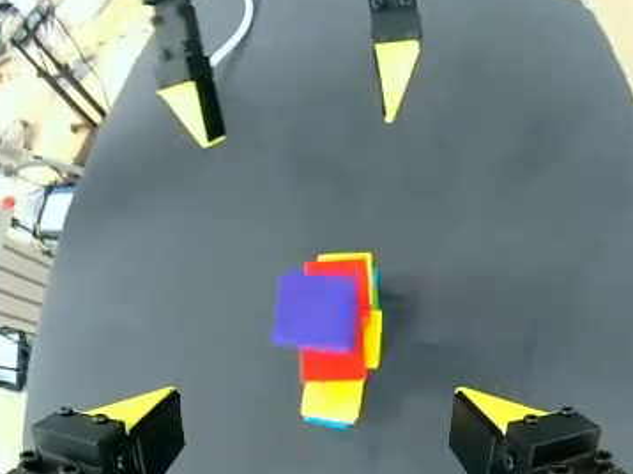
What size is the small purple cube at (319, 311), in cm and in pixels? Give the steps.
Actual size ≈ 3.3 cm
Endpoints: (275, 306), (356, 317)
Size in pixels = √((356 - 275)² + (317 - 306)²) = 82 px
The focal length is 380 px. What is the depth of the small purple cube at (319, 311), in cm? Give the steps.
Distance = focal length × actual size / size in pixels = 380 × 3.3 / 82 = 15.3 cm
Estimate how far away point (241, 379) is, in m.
0.29
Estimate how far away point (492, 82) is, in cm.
34.2
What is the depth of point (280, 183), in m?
0.34
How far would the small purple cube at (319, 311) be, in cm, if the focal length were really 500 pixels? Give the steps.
Distance = focal length × actual size / size in pixels = 500 × 3.3 / 82 = 20.1 cm
